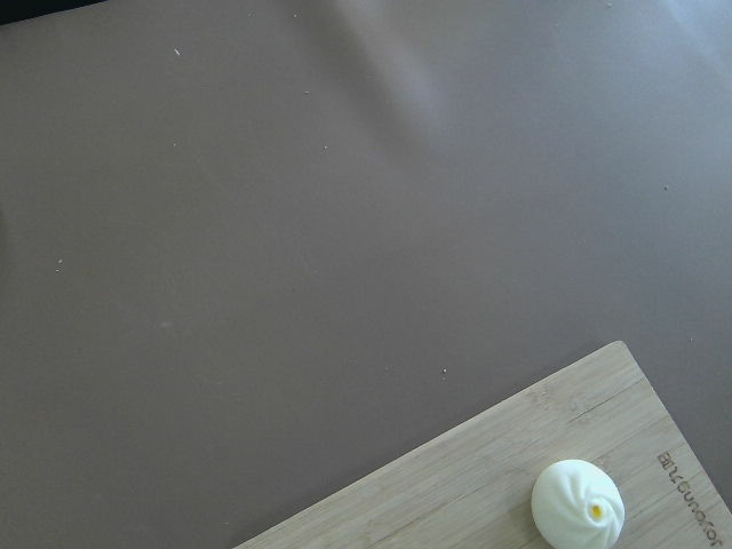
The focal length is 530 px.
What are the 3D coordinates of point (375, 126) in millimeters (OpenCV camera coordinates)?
(8, -135, 474)

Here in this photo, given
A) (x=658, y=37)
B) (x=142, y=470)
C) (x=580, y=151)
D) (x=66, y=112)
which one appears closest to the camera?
(x=142, y=470)

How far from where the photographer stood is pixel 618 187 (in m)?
0.486

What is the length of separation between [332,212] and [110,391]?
0.213m

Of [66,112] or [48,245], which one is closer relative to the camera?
[48,245]

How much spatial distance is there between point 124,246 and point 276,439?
187 mm

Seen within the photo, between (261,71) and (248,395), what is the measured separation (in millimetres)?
286

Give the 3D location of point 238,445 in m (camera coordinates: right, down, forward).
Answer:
(-0.089, 0.117, 0.371)

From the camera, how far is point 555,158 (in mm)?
487

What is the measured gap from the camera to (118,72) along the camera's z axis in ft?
1.504

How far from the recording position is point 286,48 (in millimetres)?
490

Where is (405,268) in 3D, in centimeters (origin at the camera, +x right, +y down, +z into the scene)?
(3.2, -0.8, 43.2)

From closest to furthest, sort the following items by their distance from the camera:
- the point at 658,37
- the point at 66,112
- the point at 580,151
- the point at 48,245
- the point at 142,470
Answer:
the point at 142,470
the point at 48,245
the point at 66,112
the point at 580,151
the point at 658,37

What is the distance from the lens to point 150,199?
423 mm

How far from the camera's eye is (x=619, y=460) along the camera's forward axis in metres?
0.386

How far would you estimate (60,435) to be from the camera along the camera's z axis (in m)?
0.358

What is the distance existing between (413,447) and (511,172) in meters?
0.255

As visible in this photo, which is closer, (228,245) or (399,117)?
(228,245)

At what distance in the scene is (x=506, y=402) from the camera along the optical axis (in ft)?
1.287

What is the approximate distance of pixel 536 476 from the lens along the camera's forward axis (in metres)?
0.375

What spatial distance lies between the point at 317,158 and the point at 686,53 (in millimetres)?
413

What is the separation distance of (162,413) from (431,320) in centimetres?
20.9

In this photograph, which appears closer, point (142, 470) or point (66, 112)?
point (142, 470)
